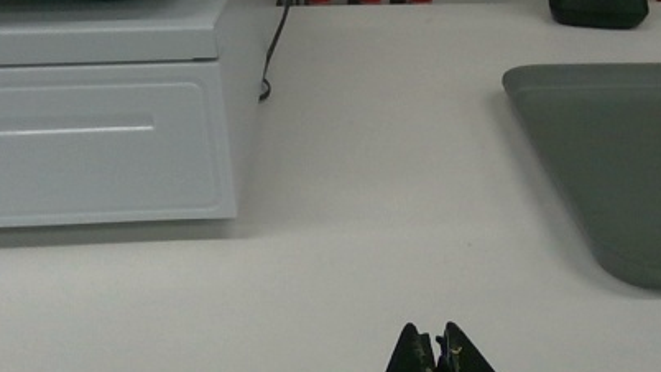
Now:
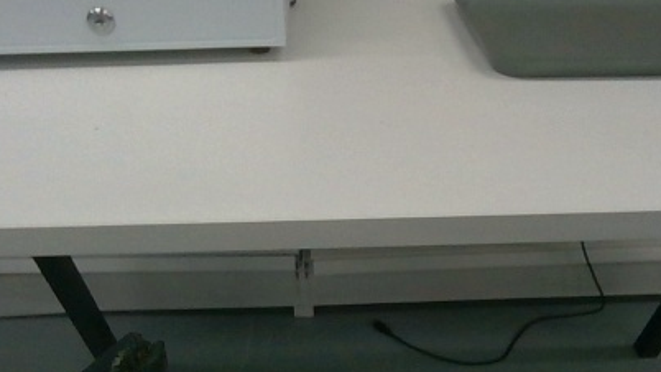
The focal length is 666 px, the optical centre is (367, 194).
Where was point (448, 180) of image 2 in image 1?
out of view
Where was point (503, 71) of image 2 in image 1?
[622, 276]
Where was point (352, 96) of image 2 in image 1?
[352, 349]
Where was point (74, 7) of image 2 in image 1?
out of view
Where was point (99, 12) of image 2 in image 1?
out of view
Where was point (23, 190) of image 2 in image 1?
out of view
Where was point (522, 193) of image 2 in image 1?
out of view
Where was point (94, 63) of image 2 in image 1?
out of view
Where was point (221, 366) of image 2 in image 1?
out of view
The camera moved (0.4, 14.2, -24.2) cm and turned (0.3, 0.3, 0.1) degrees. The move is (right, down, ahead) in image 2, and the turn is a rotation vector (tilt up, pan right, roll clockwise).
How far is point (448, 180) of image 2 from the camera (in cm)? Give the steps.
Match in image 1: out of view, so can't triangulate
Depth by eye ≈ 40.4 cm
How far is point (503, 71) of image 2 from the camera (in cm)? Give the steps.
Match in image 1: (622, 276)
Lens distortion: small
Without the rotation = (622, 276) rotated by (-0.3, -0.3, -0.1) degrees = (618, 279)
Parallax in y = 279 - 71 = 208 px
Pixels from centre = 279 - 194 = 85 px
Depth = (focal length × move down - pixels from centre × move ahead) / parallax = (666 × 14.2 - 85 × (-24.2)) / 208 = (9457.2 - (-2057)) / 208 = 11514.2 / 208 = 55.4 cm
